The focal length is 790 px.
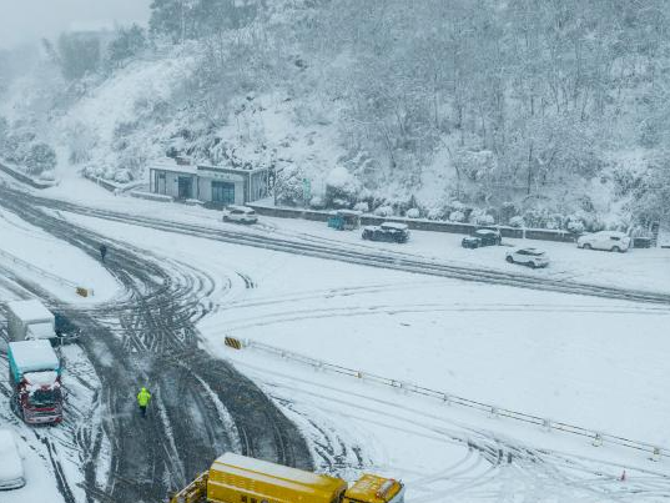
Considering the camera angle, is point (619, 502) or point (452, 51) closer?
point (619, 502)

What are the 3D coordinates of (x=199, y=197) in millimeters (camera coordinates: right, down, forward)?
(-12521, -4899, 71974)

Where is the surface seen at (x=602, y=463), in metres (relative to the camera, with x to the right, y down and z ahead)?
(9.43, 7.55, 28.31)

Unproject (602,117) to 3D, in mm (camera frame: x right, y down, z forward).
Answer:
(22567, -11240, 69971)

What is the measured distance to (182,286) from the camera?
48.3 meters

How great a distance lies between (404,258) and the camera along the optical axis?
54882 mm

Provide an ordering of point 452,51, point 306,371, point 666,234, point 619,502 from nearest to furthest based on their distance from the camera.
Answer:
point 619,502
point 306,371
point 666,234
point 452,51

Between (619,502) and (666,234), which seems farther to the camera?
(666,234)

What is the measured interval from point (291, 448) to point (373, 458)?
119 inches

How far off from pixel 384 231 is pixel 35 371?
1345 inches

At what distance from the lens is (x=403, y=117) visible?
239 feet

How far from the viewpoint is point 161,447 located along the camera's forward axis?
2830 centimetres

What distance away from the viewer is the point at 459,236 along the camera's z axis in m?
61.6

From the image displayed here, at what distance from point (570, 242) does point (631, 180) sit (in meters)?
8.51

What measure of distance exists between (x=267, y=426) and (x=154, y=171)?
48370mm

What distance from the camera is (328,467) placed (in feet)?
89.4

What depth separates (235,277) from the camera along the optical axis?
5018 cm

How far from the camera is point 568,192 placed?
64.5m

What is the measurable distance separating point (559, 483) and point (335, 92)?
191ft

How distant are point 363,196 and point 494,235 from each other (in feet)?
45.0

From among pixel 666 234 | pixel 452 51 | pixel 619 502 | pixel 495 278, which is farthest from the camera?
pixel 452 51

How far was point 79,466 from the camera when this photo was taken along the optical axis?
26.4 metres
